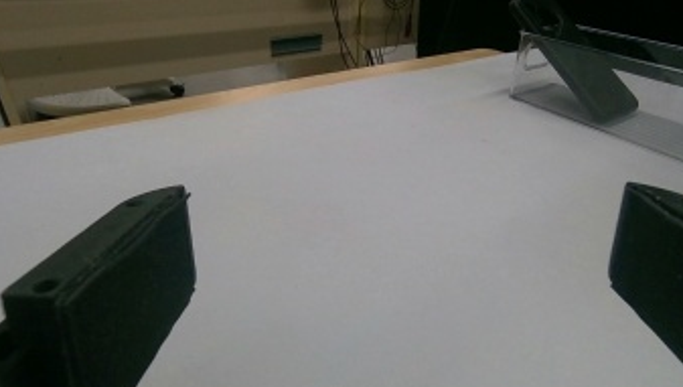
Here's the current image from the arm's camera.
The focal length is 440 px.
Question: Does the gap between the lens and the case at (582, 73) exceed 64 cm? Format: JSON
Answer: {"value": false}

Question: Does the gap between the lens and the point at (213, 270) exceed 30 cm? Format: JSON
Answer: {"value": false}

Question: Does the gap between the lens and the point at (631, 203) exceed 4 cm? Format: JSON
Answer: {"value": true}

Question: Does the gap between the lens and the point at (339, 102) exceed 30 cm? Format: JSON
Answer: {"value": true}

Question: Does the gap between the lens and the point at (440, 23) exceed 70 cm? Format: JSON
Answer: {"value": true}

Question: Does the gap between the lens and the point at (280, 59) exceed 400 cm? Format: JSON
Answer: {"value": false}

